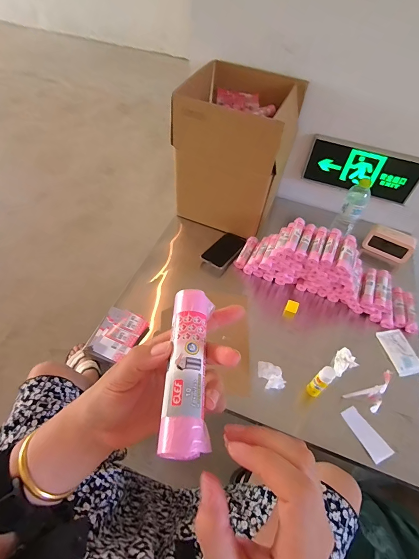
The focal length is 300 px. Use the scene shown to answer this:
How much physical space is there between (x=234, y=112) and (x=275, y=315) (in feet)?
1.98

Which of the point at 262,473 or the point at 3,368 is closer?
the point at 262,473

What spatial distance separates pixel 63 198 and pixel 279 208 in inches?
64.15

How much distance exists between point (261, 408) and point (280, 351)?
0.15 metres

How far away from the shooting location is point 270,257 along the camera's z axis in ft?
2.72

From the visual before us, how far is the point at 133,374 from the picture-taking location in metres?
0.23

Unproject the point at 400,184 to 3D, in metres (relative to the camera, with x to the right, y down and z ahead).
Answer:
(0.617, -0.306, 0.985)

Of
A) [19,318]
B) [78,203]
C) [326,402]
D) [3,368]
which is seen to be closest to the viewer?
[326,402]

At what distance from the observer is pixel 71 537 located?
0.855ft

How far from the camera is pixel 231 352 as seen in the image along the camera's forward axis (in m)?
0.21

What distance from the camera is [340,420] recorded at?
698 millimetres

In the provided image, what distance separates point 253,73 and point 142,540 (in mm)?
1122

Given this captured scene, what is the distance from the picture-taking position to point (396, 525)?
32.30 inches

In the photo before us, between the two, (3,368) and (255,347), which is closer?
(255,347)

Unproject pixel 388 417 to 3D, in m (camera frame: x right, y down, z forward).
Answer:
(0.416, 0.320, 0.708)

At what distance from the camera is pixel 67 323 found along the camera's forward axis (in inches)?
49.98

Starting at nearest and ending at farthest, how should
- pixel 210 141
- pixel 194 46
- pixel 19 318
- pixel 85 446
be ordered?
pixel 85 446, pixel 210 141, pixel 194 46, pixel 19 318

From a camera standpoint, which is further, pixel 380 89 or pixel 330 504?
pixel 380 89

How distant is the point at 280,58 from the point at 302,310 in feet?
2.44

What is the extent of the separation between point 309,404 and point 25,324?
1212 mm

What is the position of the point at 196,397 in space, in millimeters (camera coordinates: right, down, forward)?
(-9, 79, 205)

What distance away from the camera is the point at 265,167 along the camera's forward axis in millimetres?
797

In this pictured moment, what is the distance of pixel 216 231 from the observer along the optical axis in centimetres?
101.3
